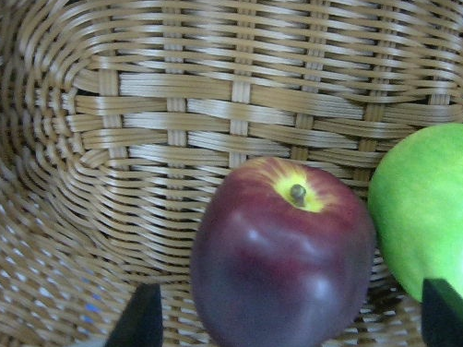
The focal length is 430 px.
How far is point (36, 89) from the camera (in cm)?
20.4
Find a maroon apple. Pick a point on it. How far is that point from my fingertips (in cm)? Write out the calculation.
Where the fingertips would meet: pixel (289, 293), depth ~ 16.0 cm
Maroon apple: pixel (283, 249), depth ~ 14.8 cm
Forward = object depth - fingertip depth = 14.8 - 16.0 = -1.2 cm
Right of the fingertips ~ -0.3 cm
Down from the fingertips ~ -2.0 cm
Total distance = sqrt(forward**2 + right**2 + down**2) = sqrt((-1.2)**2 + (-0.3)**2 + (-2.0)**2) = 2.4 cm
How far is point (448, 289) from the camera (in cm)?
13.5
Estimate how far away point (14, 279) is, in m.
0.20
